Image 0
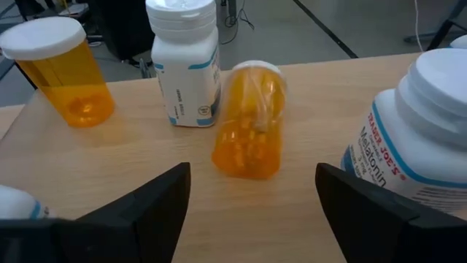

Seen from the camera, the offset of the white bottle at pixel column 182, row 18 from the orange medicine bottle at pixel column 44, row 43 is 8.1 centimeters right, 0.9 centimeters up and 0.9 centimeters back.
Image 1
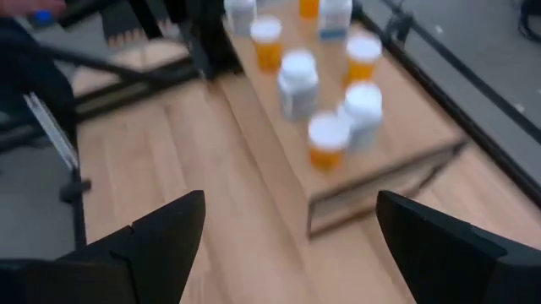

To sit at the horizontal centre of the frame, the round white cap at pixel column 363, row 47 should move left.
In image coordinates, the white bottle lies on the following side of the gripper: right.
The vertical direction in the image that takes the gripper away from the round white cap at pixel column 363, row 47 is down.
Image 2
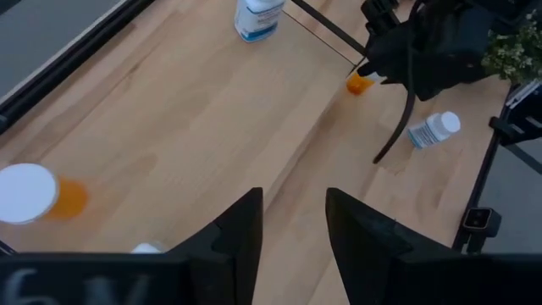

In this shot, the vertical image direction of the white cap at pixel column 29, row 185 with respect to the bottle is down.
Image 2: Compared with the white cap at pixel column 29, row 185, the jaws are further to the right in the image.
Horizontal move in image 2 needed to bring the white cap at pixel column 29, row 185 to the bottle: right.
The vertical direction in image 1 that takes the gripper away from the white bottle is down.
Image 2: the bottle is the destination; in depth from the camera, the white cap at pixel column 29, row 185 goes farther
